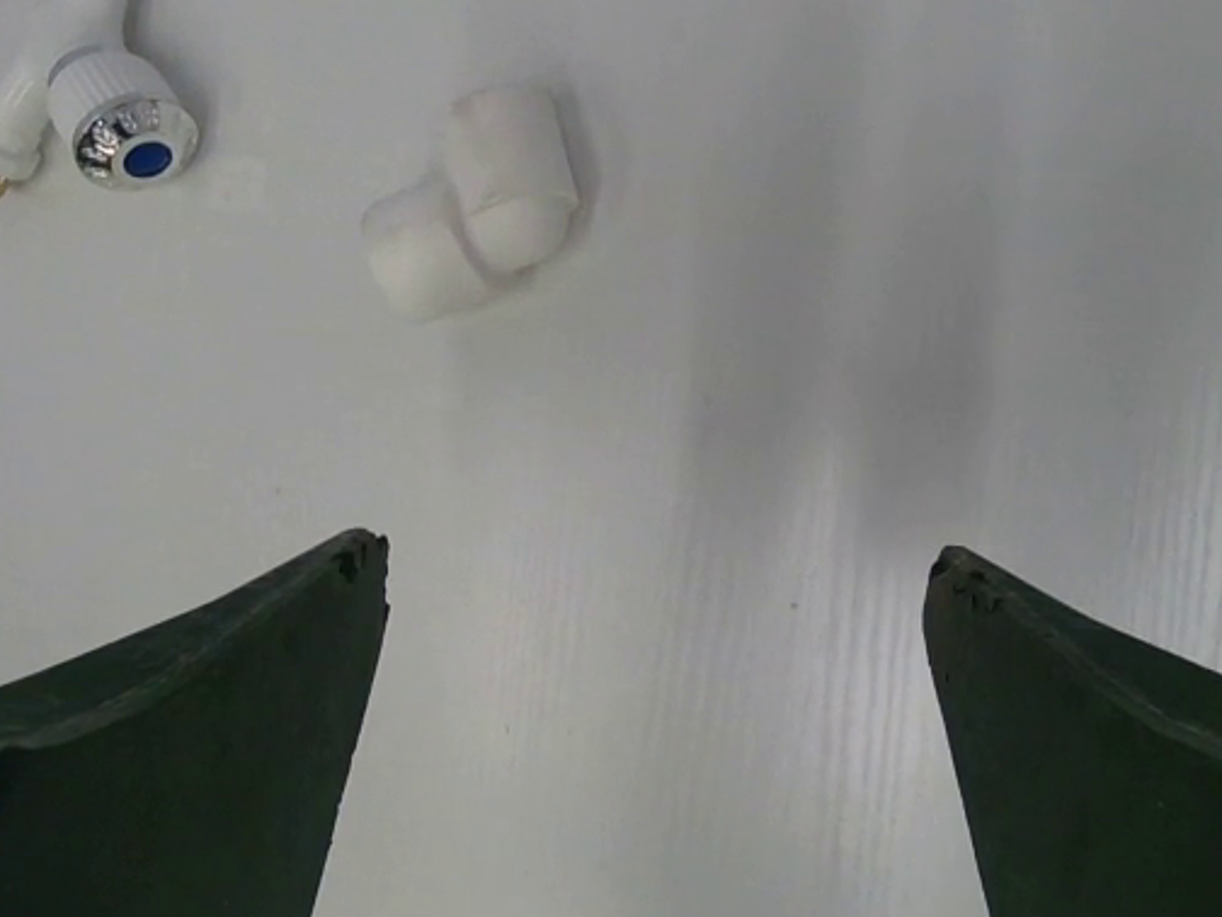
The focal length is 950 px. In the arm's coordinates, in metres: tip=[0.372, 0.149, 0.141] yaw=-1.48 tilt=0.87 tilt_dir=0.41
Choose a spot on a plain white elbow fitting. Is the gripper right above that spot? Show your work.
Plain white elbow fitting: pixel (505, 156)
Going straight down, the gripper lands at: (812, 488)
Error right in the picture ≈ -0.076 m
Error up in the picture ≈ 0.088 m
Picture right, in the arm's axes = (cos(yaw), sin(yaw)) = (cos(-1.48), sin(-1.48)) = (0.091, -0.996)
Picture up, in the arm's axes = (-sin(yaw), cos(yaw)) = (0.996, 0.091)
Move = error right × picture right + error up × picture up = -0.076 × (0.091, -0.996) + 0.088 × (0.996, 0.091) = (0.081, 0.084) m
Target = tip + move = (0.372, 0.149) + (0.081, 0.084) = (0.453, 0.233) m
Distance to move = √(0.081² + 0.084²) = 0.117 m
Lined up (within 0.02 m)? 0.117 ≥ 0.02, so no
